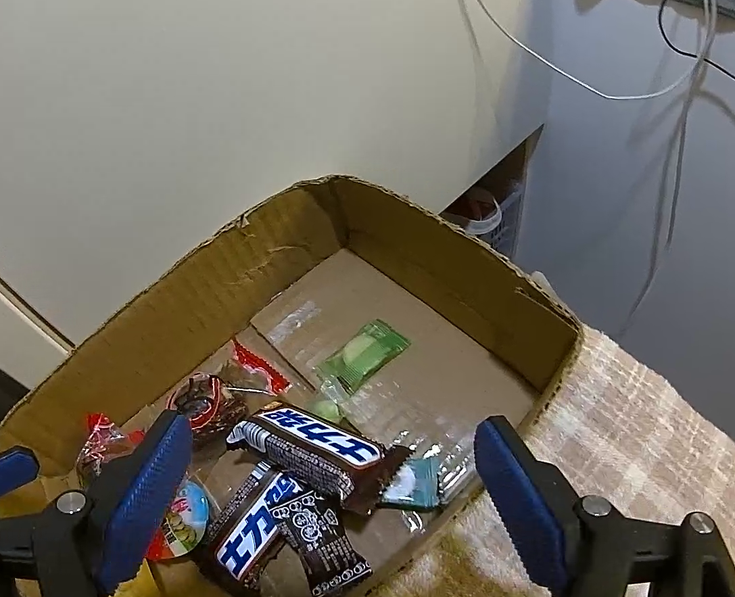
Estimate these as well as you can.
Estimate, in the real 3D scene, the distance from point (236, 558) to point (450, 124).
40.1 centimeters
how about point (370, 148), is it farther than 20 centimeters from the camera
yes
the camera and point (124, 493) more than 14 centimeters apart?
no
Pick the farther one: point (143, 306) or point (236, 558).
point (143, 306)
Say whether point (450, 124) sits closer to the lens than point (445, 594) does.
no
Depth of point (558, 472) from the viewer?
8.3 centimeters
